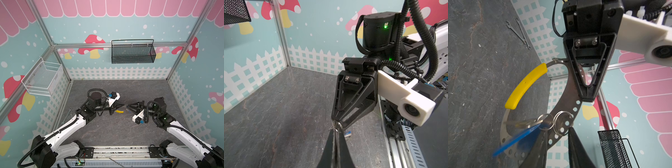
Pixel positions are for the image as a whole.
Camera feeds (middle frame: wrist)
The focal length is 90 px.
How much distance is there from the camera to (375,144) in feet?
1.226

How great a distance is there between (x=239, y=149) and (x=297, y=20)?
673 millimetres

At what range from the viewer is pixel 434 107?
11.3cm

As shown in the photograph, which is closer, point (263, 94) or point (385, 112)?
point (385, 112)

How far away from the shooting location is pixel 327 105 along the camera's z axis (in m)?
0.498

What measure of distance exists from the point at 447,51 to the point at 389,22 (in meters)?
0.319

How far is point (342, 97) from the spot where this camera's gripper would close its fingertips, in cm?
7.4

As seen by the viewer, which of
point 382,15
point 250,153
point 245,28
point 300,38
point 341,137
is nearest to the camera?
point 341,137

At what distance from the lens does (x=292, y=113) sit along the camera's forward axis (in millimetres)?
447

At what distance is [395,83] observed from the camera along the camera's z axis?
140 millimetres

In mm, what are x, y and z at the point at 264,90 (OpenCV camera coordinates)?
(-414, 37, 546)

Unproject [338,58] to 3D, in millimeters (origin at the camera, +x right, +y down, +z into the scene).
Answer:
(21, -177, 695)

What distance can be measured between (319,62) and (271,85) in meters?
0.356

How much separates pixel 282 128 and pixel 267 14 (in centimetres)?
62.4

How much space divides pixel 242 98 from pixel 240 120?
177 mm

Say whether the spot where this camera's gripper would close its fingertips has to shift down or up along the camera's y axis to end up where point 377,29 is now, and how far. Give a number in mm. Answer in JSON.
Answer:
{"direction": "up", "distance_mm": 126}

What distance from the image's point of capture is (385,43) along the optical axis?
0.150m

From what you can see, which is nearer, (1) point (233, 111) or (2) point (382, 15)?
(2) point (382, 15)

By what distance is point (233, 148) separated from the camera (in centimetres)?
33.1

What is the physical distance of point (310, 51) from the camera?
0.712 metres

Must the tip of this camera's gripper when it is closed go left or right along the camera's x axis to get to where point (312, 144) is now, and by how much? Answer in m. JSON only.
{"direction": "left", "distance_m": 0.087}

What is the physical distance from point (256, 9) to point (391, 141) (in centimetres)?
89.4

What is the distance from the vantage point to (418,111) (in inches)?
4.75

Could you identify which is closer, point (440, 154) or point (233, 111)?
point (440, 154)

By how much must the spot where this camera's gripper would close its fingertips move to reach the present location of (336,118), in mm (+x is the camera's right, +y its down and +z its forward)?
(1, -4, 35)

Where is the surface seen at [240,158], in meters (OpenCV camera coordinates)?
(-0.312, 0.226, 0.314)

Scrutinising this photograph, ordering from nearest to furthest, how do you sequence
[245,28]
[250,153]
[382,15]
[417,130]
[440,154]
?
1. [382,15]
2. [250,153]
3. [440,154]
4. [417,130]
5. [245,28]
